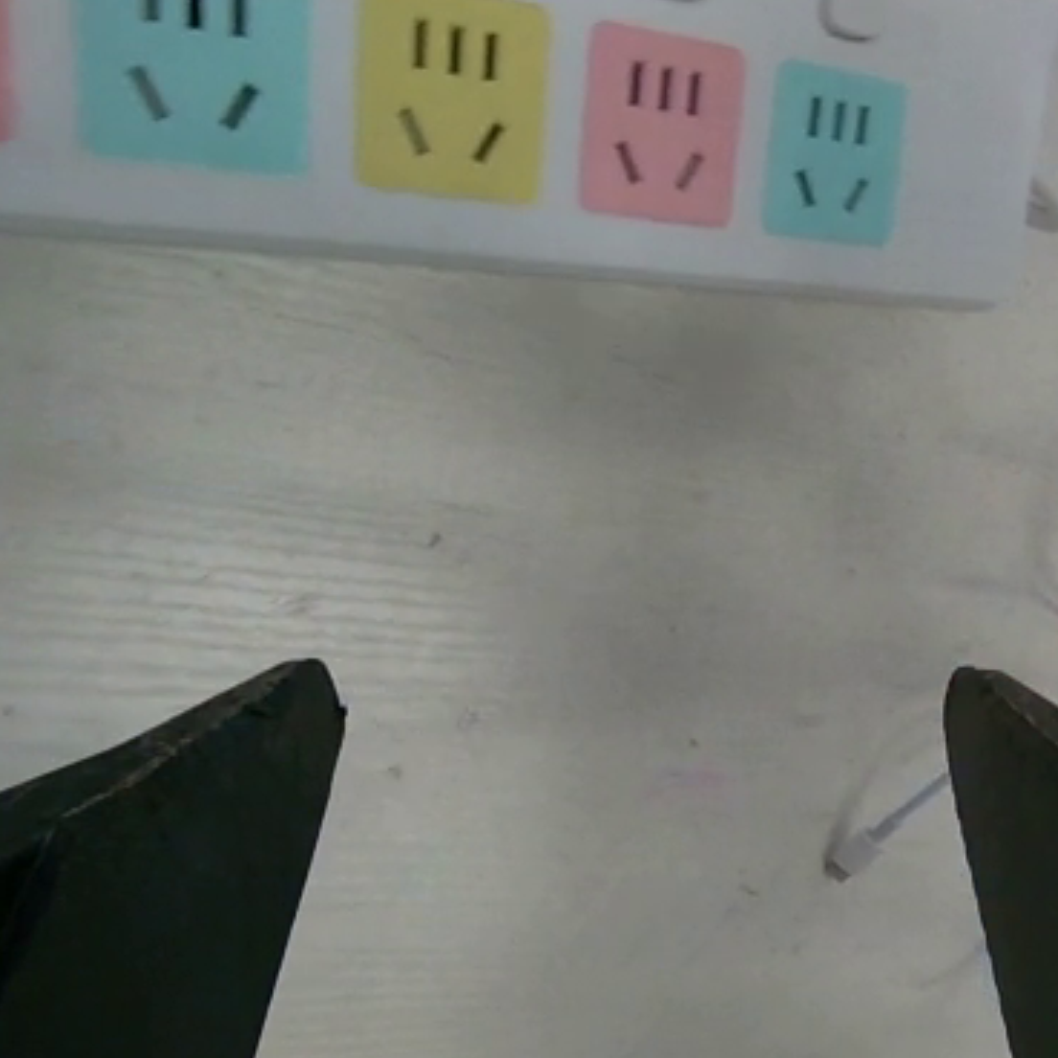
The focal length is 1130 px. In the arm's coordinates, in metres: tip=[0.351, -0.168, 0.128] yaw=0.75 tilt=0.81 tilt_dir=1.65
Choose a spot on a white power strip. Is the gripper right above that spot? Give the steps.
White power strip: at (662, 73)
Going straight down, the gripper lands at: (369, 520)
Gap right in the image ~ 0.051 m
Gap up in the image ~ 0.087 m
Image right, in the arm's axes = (cos(yaw), sin(yaw)) = (cos(0.75), sin(0.75)) = (0.732, 0.682)
Image up, in the arm's axes = (-sin(yaw), cos(yaw)) = (-0.682, 0.732)
Move = gap right * image right + gap up * image up = 0.051 * (0.732, 0.682) + 0.087 * (-0.682, 0.732) = (-0.022, 0.098) m
New position = tip + move = (0.351, -0.168) + (-0.022, 0.098) = (0.329, -0.070) m
Distance to move = sqrt((-0.022)**2 + 0.098**2) = 0.100 m
Lined up (within 0.02 m)? 0.100 >= 0.02, so no
